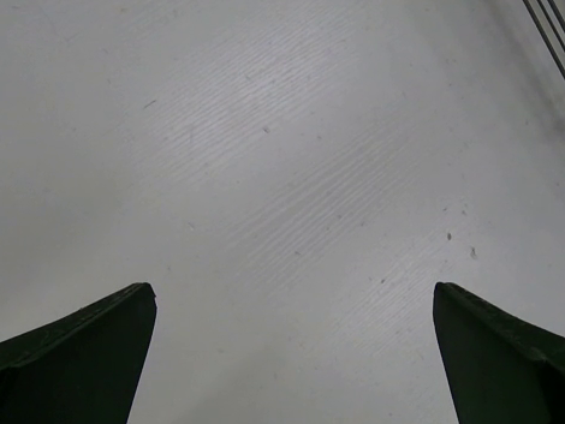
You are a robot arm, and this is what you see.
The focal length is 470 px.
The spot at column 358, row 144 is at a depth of 36.6 centimetres.
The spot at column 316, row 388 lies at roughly 34.8 centimetres from the camera.
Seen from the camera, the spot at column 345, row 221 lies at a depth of 35.9 centimetres.
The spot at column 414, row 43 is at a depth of 38.4 centimetres.
